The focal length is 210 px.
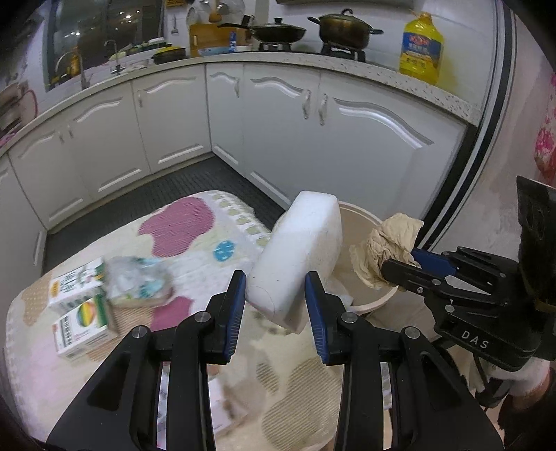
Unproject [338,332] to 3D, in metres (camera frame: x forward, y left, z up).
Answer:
(0.073, -0.024, -0.041)

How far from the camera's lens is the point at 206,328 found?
0.072m

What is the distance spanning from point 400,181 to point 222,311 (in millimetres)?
575

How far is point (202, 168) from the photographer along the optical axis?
1.359 m

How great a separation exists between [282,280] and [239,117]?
1.061 metres

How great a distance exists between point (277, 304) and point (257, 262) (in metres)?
0.028

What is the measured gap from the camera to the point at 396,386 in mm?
49

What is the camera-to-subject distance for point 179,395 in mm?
41

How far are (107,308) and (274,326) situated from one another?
0.665 feet

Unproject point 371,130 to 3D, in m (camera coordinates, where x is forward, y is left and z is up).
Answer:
(0.500, -0.261, 0.264)

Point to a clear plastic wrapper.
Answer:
[139,280]

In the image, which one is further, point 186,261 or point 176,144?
point 176,144

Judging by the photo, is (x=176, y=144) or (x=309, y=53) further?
(x=176, y=144)

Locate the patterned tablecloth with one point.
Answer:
(194, 235)

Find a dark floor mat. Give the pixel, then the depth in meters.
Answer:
(167,187), 1.218 meters

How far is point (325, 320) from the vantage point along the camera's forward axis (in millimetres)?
78

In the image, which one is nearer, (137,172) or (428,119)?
(428,119)

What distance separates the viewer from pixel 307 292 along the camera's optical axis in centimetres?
10.8

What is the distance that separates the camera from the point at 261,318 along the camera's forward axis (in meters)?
0.220

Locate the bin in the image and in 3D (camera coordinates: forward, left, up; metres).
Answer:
(358, 222), at (0.472, -0.194, 0.010)

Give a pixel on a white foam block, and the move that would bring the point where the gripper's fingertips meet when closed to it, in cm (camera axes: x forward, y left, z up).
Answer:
(299,256), offset (-1.3, -1.4, 1.8)

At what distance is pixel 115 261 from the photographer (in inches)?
7.30

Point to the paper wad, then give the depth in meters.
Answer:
(385,248), 0.153 meters
